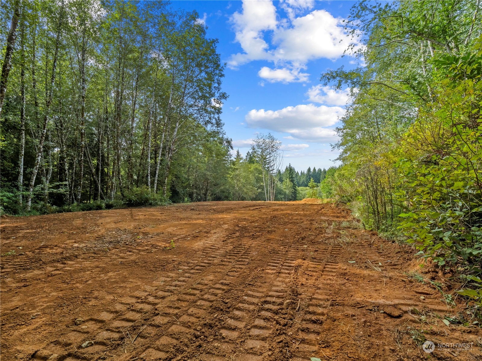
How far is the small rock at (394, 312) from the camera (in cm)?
183.8
